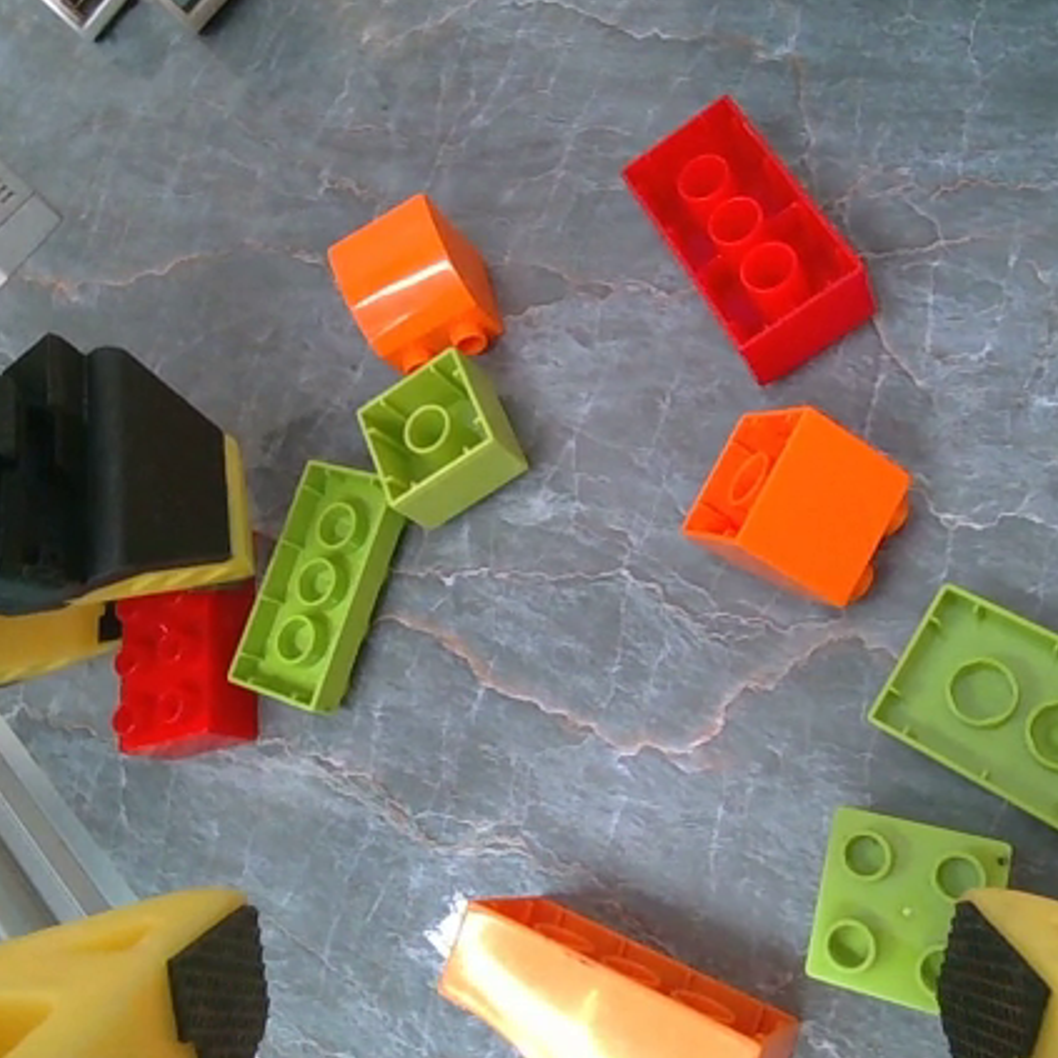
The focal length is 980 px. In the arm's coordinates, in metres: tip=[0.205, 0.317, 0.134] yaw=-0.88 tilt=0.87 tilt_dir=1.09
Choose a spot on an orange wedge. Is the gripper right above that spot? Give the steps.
Orange wedge: pixel (626, 1026)
Going straight down, the gripper lands at: (827, 919)
Error right in the image ≈ -0.034 m
Error up in the image ≈ -0.018 m
Image right, in the arm's axes = (cos(yaw), sin(yaw)) = (cos(-0.88), sin(-0.88)) = (0.637, -0.771)
Image up, in the arm's axes = (-sin(yaw), cos(yaw)) = (0.771, 0.637)
Move = error right × image right + error up × image up = -0.034 × (0.637, -0.771) + (-0.018) × (0.771, 0.637) = (-0.036, 0.015) m
New position = tip + move = (0.205, 0.317) + (-0.036, 0.015) = (0.169, 0.332) m
Distance to move = √((-0.036)² + 0.015²) = 0.039 m
Lined up (within 0.02 m)? 0.039 ≥ 0.02, so no
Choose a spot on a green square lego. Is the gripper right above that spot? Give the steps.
Green square lego: pixel (906, 909)
Going straight down, the gripper lands at: (827, 919)
Error right in the image ≈ 0.015 m
Error up in the image ≈ 0.002 m
Image right, in the arm's axes = (cos(yaw), sin(yaw)) = (cos(-0.88), sin(-0.88)) = (0.637, -0.771)
Image up, in the arm's axes = (-sin(yaw), cos(yaw)) = (0.771, 0.637)
Move = error right × image right + error up × image up = 0.015 × (0.637, -0.771) + 0.002 × (0.771, 0.637) = (0.011, -0.010) m
New position = tip + move = (0.205, 0.317) + (0.011, -0.010) = (0.216, 0.307) m
Distance to move = √(0.011² + (-0.010)²) = 0.015 m
Lined up (within 0.02 m)? 0.015 < 0.02, so yes
